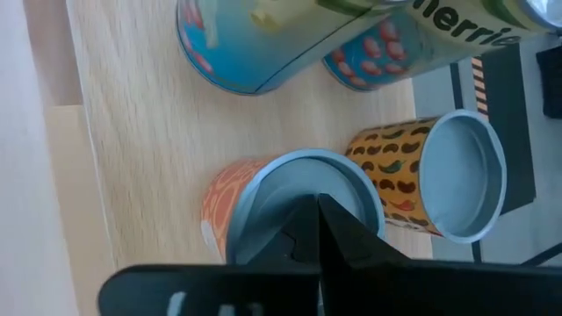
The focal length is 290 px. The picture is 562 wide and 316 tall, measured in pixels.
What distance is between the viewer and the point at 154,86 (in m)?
0.13

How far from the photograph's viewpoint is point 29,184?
14.8 cm

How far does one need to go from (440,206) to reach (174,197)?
12.8 centimetres

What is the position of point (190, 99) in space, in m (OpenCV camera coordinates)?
(-0.047, -0.030, 0.141)

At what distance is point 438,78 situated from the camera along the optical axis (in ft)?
5.34

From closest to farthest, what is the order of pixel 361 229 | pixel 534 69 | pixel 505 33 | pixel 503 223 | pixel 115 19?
1. pixel 361 229
2. pixel 505 33
3. pixel 115 19
4. pixel 503 223
5. pixel 534 69

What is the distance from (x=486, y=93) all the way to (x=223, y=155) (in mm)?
2144

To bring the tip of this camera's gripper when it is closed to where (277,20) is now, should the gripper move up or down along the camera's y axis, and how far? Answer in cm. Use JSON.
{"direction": "up", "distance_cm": 6.1}

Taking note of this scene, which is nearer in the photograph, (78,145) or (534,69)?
(78,145)

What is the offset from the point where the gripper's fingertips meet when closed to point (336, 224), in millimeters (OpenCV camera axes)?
(4, -1, -30)

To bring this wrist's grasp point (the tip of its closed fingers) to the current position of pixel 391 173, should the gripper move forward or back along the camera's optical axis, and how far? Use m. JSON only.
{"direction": "forward", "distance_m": 0.032}

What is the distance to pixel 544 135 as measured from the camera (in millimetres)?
2058

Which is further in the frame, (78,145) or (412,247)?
(412,247)

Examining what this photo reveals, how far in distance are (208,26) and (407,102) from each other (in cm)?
14.9

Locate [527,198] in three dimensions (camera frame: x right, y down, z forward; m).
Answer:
(1.652, 0.256, 1.943)

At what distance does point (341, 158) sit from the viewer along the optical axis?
10.7cm

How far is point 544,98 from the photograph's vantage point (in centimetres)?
208.2

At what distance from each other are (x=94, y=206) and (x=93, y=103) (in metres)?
0.07

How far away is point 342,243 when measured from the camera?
0.227ft

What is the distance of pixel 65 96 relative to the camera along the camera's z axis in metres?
0.16

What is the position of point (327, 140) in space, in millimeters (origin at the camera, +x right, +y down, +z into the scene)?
(25, -12, 173)

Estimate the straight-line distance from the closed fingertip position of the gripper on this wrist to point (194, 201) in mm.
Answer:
63

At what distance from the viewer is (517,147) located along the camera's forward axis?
1917mm

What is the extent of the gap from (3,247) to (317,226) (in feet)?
0.54

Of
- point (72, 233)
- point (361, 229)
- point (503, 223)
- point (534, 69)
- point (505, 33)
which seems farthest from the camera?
point (534, 69)
